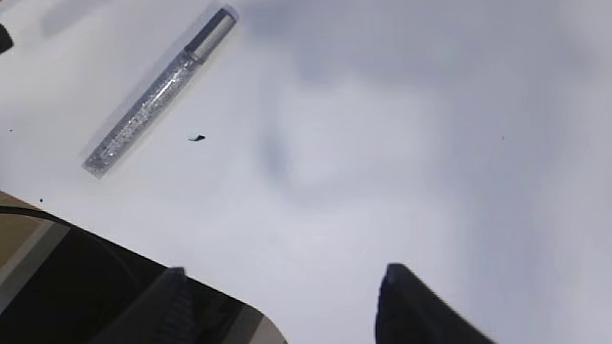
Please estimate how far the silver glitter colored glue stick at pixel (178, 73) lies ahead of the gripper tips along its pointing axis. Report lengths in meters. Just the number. 0.193
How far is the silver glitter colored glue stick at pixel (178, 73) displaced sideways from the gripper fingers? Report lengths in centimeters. left by 5.6
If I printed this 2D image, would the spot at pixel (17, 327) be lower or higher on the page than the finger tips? lower
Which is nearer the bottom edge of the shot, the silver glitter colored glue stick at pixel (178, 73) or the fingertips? the fingertips
